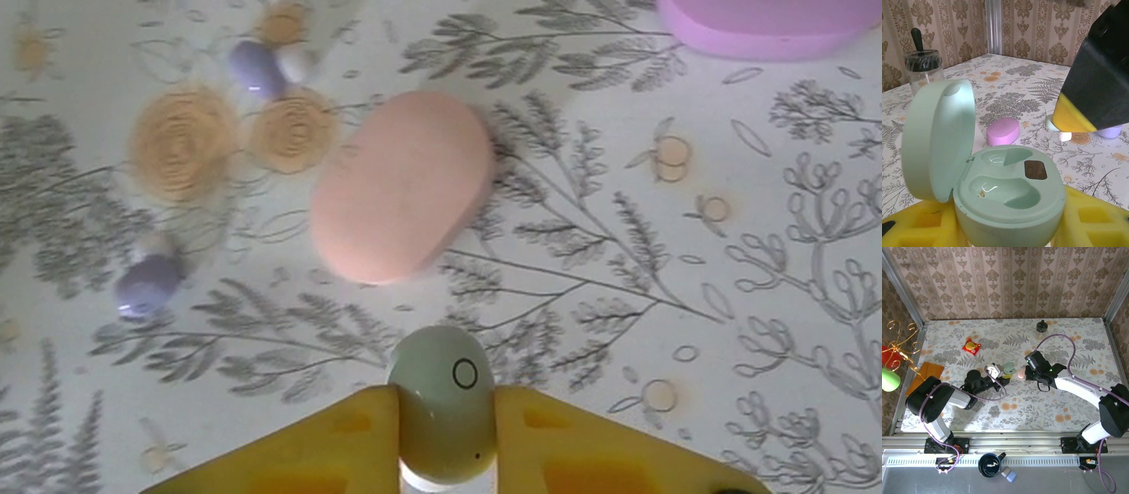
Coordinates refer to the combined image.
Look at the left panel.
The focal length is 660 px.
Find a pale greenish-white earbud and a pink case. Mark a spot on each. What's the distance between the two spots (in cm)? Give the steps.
Pale greenish-white earbud: at (443, 406), depth ≈ 8.7 cm
Pink case: at (400, 187), depth ≈ 18.1 cm
Offset in the image plane ≈ 3.0 cm
Depth offset = 18.1 - 8.7 = 9.4 cm
Straight-line distance = √(offset in the image plane² + depth offset²) = √(3.0² + 9.4²) = 9.9 cm
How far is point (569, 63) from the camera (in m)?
0.20
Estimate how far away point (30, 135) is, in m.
0.24
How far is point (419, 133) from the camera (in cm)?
18.2
